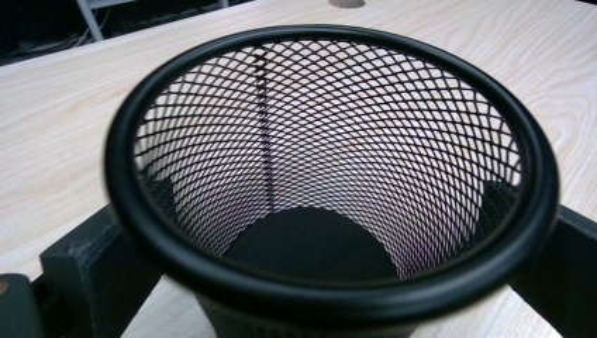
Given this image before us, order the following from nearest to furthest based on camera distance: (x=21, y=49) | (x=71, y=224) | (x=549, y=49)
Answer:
(x=71, y=224) < (x=549, y=49) < (x=21, y=49)

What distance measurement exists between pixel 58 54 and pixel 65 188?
19.8 cm

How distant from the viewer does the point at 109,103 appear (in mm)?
240

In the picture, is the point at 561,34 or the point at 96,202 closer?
the point at 96,202

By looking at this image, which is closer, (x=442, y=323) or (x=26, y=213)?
(x=442, y=323)

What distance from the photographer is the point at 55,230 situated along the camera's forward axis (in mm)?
159

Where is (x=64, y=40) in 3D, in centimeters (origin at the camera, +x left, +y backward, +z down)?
(134.4, -173.6, -74.0)

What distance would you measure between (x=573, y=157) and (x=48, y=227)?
1.052 feet

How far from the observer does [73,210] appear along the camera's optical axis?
0.168m

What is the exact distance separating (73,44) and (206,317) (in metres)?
2.145

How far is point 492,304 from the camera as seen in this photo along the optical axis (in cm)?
13.6

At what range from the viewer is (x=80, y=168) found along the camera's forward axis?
0.190 meters

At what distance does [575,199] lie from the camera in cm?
17.7

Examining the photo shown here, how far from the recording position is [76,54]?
0.979 feet

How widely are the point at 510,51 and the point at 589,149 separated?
0.496 ft

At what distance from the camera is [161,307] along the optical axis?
0.133 meters

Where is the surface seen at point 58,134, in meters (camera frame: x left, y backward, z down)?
(0.169, -0.213, -0.024)
